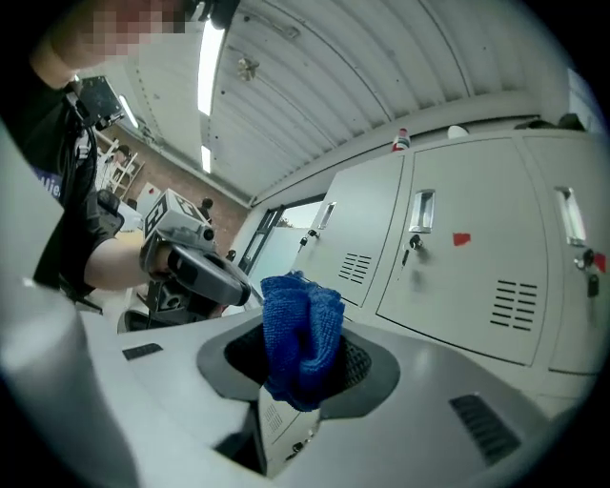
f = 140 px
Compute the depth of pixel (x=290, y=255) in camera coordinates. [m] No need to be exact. ~2.2 m
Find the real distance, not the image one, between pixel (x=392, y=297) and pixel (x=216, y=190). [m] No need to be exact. ~5.1 m
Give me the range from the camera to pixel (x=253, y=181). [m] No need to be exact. ~3.5 m
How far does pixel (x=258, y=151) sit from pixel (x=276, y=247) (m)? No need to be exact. ~1.8 m
